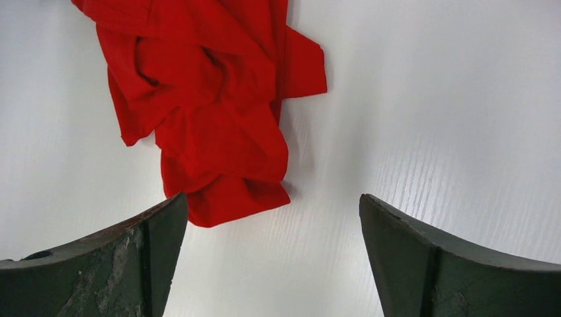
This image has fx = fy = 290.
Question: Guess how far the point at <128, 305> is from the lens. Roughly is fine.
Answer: It's 9 centimeters away.

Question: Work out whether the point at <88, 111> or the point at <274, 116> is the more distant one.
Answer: the point at <88, 111>

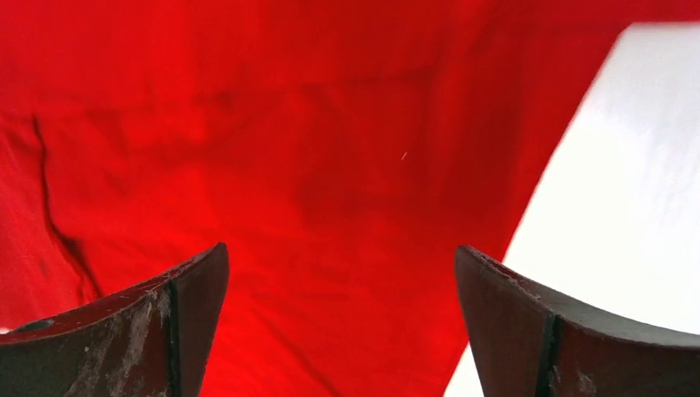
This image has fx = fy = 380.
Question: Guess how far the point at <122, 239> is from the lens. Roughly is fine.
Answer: It's 25 centimeters away.

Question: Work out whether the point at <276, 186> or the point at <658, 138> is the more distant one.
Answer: the point at <276, 186>

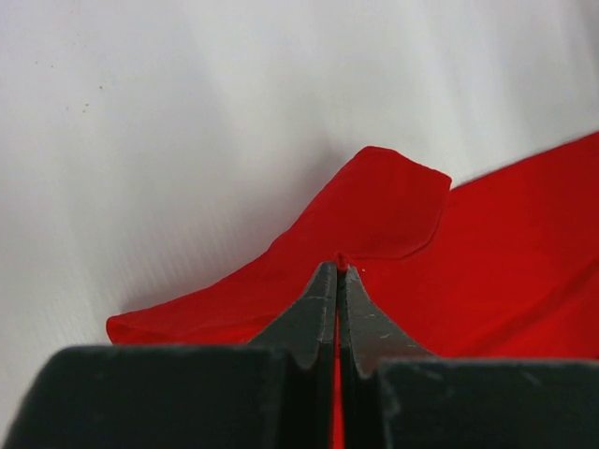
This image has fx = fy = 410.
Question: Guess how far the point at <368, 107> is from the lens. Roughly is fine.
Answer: It's 31 centimeters away.

